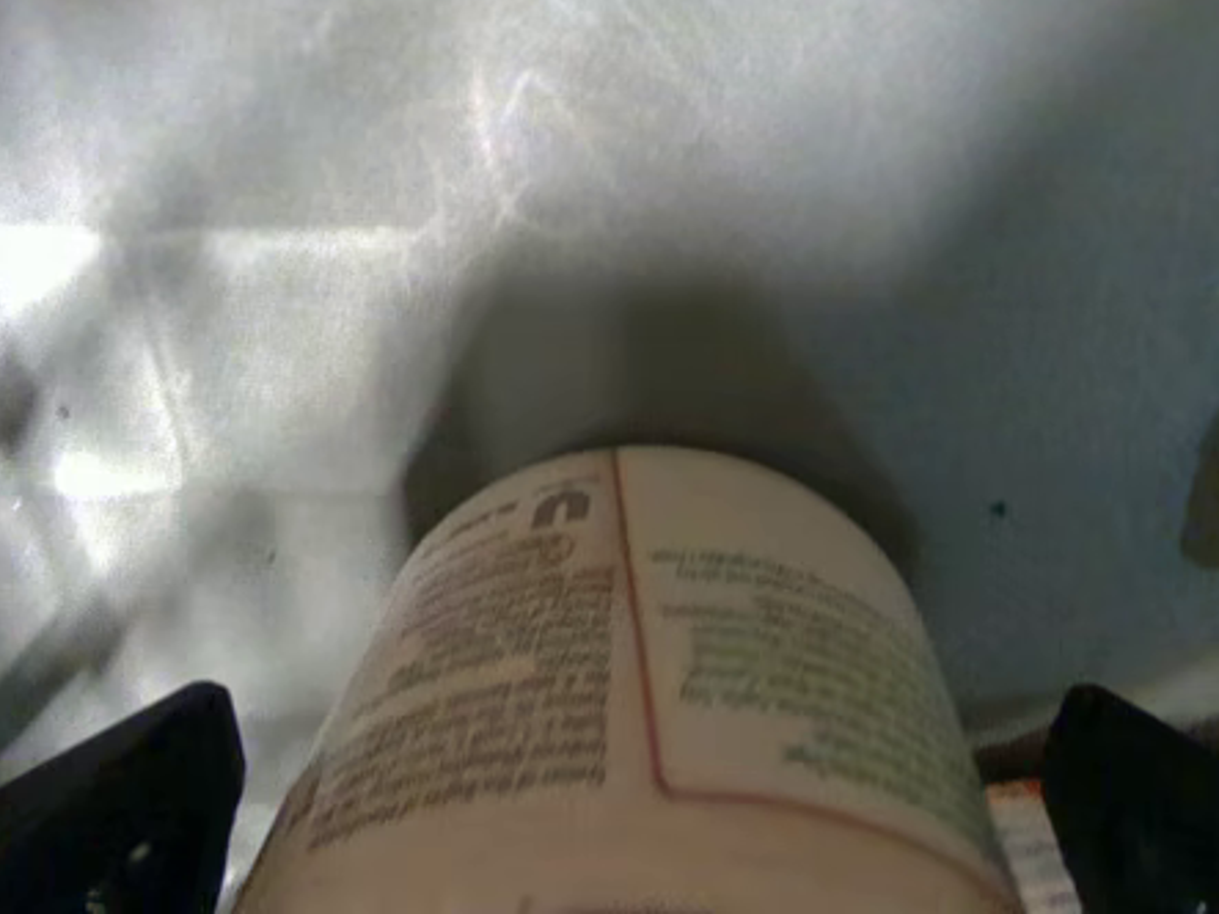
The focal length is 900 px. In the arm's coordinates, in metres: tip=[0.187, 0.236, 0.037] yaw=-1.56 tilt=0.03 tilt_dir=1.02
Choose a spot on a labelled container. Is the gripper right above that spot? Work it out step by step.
Labelled container: pixel (642, 730)
Going straight down, the gripper lands at: (631, 604)
Error right in the picture ~ 0.001 m
Error up in the picture ~ 0.024 m, after correcting for the viewing angle (in raw pixels, the point is below the landing spot)
Picture right, in the arm's axes = (cos(yaw), sin(yaw)) = (cos(-1.56), sin(-1.56)) = (0.011, -1.000)
Picture up, in the arm's axes = (-sin(yaw), cos(yaw)) = (1.000, 0.011)
Move = error right * picture right + error up * picture up = 0.001 * (0.011, -1.000) + 0.024 * (1.000, 0.011) = (0.024, -0.001) m
New position = tip + move = (0.187, 0.236) + (0.024, -0.001) = (0.211, 0.235) m
Distance to move = sqrt(0.024**2 + (-0.001)**2) = 0.024 m
Lined up (within 0.02 m)? 0.024 >= 0.02, so no
